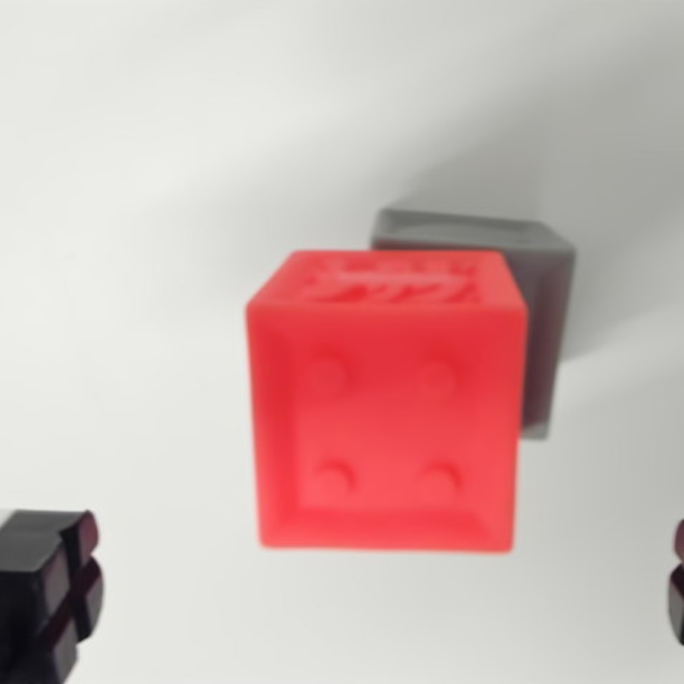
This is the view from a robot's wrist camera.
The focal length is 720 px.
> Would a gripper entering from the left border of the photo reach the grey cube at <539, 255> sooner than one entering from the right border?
No.
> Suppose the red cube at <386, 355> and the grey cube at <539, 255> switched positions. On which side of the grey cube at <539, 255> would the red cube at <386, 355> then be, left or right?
Right.
